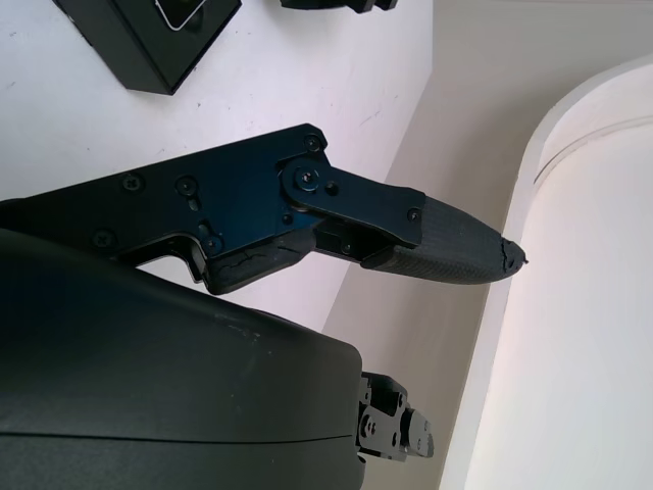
Less than 60 centimetres between the lens and the surface at [600, 165]? Write 1 for yes and 0 for no. -> 0
What distance is the surface at [593, 328] from the camera at? -> 86.2 centimetres
From this vantage point, how far off is the surface at [485, 41]? -> 115.3 centimetres
Depth of the surface at [410, 133] from the viewer? -> 100.9 centimetres
What's the distance to the surface at [69, 222] from the camera position? -> 6.8 centimetres
Along the viewing direction, how far away is the surface at [166, 128]? -> 28.2 centimetres
